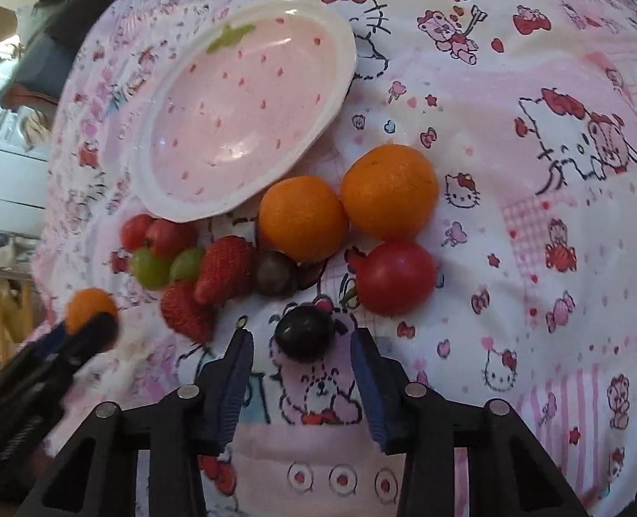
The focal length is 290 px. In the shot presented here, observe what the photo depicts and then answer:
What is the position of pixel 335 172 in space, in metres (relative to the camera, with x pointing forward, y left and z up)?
(0.149, -0.009, 0.046)

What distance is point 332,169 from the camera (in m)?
0.150

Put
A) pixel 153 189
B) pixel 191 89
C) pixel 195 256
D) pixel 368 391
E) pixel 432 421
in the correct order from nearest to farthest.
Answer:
pixel 432 421
pixel 368 391
pixel 195 256
pixel 153 189
pixel 191 89

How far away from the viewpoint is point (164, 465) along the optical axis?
1.80 inches

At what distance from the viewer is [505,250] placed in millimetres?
103

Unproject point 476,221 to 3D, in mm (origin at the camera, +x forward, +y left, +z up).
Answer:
(113, -69, 16)

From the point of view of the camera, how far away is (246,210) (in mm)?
168

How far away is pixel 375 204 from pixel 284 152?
3.24 inches

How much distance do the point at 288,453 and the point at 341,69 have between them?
0.207m

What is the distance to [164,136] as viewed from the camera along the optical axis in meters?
0.212

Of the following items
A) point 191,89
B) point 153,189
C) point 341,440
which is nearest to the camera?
point 341,440

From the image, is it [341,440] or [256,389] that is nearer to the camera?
[341,440]

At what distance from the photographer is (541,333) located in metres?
0.088

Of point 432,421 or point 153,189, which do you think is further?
point 153,189

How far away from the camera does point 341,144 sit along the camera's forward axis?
0.485 ft

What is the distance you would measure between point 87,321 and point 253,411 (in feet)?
0.351

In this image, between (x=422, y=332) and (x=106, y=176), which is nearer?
(x=422, y=332)

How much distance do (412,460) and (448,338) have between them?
0.207 feet

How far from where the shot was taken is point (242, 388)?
0.310 feet

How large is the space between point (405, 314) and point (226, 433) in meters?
0.084

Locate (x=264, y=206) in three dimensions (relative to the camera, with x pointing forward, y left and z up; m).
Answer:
(0.129, 0.024, 0.024)

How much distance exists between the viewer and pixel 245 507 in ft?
0.381

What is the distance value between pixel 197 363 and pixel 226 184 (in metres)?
0.112
